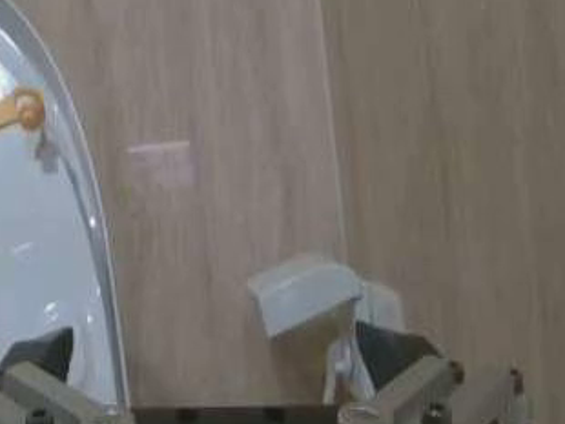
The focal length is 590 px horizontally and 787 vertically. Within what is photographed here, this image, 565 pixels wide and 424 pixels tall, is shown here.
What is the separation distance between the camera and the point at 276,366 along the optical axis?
0.819 m

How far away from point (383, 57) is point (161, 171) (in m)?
0.313

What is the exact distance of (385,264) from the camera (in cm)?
71.7

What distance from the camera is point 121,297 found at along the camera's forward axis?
78.0 centimetres

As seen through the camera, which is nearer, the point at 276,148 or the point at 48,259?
the point at 48,259

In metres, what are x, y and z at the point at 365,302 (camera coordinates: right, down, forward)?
(0.089, 0.075, 0.685)

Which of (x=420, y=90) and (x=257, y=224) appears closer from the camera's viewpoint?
(x=420, y=90)

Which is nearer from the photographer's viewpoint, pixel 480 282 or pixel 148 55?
pixel 480 282

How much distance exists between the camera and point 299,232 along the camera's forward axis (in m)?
0.833

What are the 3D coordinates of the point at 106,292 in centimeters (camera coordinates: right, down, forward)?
(-12.6, 4.3, 41.6)

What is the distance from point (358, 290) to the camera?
27.11 inches

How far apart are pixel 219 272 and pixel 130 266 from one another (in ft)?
0.396

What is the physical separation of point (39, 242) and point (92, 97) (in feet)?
1.253

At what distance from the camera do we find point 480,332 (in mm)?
544

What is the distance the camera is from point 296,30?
2.723 ft

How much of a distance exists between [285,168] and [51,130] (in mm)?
429

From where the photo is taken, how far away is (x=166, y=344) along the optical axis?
794 millimetres

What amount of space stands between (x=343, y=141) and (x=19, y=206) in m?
0.476

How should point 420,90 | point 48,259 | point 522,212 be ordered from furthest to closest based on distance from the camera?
point 420,90
point 522,212
point 48,259

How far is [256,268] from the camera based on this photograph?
82.0cm

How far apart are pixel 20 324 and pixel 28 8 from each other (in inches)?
18.02

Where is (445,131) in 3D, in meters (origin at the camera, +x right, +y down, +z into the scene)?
(0.144, -0.055, 0.561)

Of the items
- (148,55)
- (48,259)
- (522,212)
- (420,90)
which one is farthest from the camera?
(148,55)
